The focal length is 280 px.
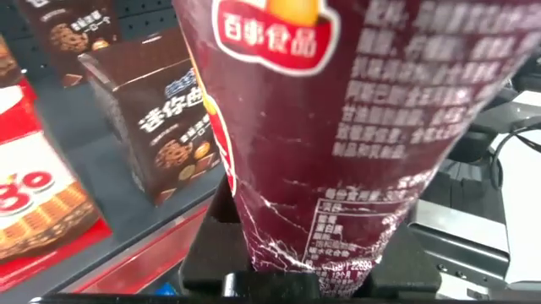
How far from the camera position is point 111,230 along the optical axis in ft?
0.80

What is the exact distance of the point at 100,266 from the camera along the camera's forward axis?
8.90 inches

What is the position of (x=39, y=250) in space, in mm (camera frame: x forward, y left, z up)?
(201, 171, -70)

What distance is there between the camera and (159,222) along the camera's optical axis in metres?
0.26

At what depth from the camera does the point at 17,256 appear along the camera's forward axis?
0.19 meters

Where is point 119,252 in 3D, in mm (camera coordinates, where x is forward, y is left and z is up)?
(236, 130, -83)

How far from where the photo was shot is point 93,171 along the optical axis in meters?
0.28

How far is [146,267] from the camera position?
0.824 ft

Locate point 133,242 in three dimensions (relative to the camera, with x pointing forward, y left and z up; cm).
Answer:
(24.2, 12.1, -7.7)

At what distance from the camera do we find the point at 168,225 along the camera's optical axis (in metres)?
0.26

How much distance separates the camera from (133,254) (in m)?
0.24

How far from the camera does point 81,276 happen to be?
0.720 feet
